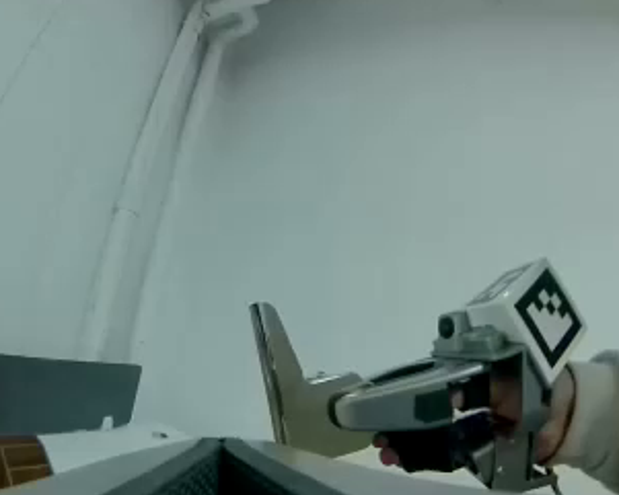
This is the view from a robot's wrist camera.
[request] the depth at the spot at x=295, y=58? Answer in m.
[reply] 1.583
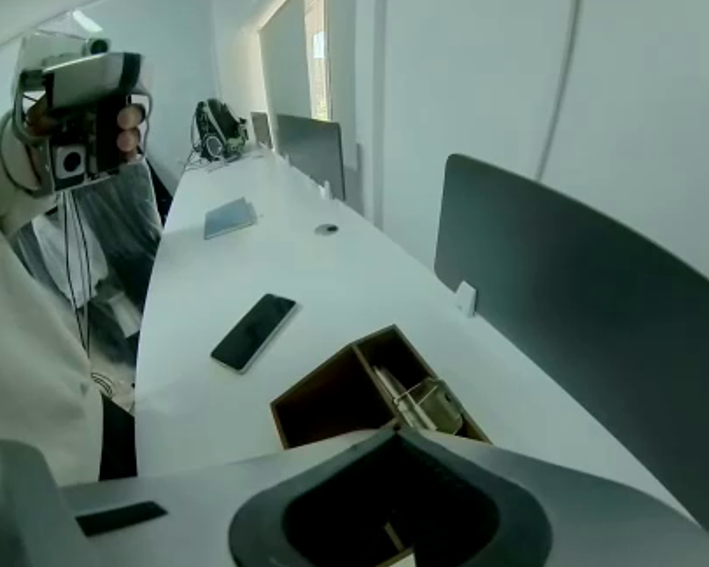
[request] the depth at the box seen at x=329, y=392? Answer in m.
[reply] 0.300
